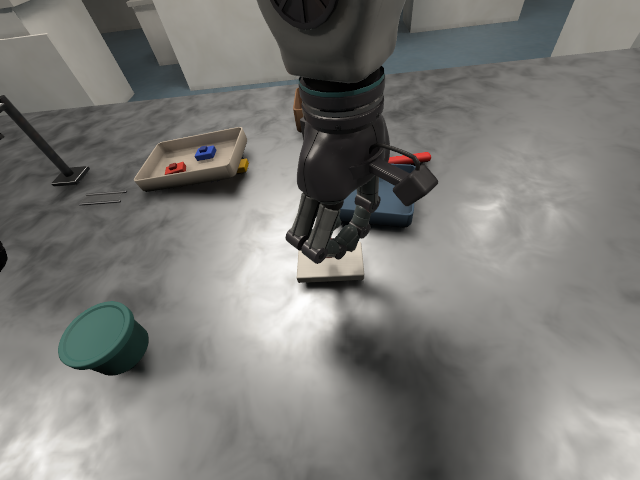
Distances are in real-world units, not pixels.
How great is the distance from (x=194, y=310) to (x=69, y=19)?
313.5cm

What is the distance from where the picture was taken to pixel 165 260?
0.428 m

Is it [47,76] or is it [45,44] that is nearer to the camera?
[45,44]

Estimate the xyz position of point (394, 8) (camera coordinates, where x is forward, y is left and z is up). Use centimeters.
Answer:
(16.9, -4.2, 13.0)

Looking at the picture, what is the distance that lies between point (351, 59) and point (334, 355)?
26.8cm

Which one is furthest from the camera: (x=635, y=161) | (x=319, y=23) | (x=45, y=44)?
(x=45, y=44)

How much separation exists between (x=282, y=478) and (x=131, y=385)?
186 millimetres

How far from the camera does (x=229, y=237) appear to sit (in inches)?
17.48

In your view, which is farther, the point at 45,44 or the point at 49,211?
the point at 45,44

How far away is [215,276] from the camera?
40.1 cm

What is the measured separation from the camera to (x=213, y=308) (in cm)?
37.0

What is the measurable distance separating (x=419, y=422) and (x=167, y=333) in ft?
0.939

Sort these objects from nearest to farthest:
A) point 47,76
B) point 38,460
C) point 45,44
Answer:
point 38,460 < point 45,44 < point 47,76

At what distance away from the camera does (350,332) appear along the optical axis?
332 mm

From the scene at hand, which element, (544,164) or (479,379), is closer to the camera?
(479,379)

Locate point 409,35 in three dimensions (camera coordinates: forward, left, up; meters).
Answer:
(3.202, -0.950, 2.170)

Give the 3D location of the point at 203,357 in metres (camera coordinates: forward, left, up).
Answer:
(0.331, 0.128, -0.129)

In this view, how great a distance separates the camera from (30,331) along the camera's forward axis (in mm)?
376

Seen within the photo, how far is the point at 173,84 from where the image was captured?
302.3cm

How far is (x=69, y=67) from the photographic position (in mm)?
2117

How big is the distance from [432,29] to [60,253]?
12.794 ft

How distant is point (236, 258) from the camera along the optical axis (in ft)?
1.367

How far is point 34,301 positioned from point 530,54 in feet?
11.571
